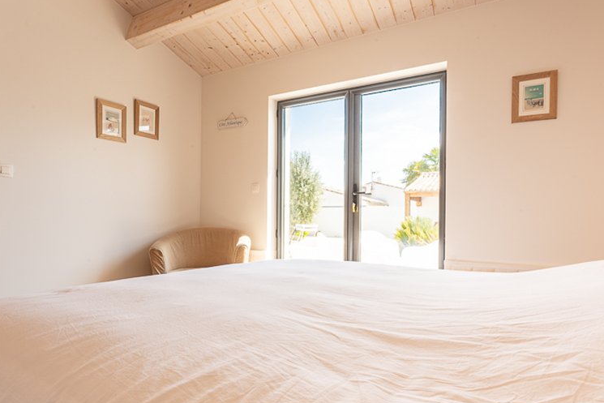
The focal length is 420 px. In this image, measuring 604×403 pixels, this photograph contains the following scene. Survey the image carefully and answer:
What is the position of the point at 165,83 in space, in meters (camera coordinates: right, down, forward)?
(-1.38, -1.19, 4.29)

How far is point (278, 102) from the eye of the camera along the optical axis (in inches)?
171

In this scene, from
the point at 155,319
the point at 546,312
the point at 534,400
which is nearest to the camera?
the point at 534,400

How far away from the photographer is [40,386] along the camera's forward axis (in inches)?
28.6

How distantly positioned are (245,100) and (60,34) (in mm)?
1681

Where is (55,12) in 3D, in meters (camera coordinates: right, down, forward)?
(-1.95, -1.48, 3.38)

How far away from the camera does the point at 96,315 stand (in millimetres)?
965

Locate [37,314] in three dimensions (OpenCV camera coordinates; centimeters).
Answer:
(-63, 27, 98)

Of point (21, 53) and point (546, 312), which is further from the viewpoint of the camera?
point (21, 53)

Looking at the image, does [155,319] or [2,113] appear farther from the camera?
[2,113]

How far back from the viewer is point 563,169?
2.79 meters

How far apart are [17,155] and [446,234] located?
326 cm

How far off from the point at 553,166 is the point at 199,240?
3116 millimetres

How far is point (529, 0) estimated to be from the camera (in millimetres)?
2952

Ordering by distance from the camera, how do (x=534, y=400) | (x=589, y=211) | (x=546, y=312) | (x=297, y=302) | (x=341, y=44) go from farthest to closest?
(x=341, y=44), (x=589, y=211), (x=297, y=302), (x=546, y=312), (x=534, y=400)

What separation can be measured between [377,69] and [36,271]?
316 centimetres

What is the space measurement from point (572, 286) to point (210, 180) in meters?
4.01

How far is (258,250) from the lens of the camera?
4193mm

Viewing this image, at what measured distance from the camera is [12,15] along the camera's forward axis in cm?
311

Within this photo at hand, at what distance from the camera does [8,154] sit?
3.03m

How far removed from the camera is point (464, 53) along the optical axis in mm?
3189

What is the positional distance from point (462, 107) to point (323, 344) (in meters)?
2.84

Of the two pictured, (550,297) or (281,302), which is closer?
(550,297)
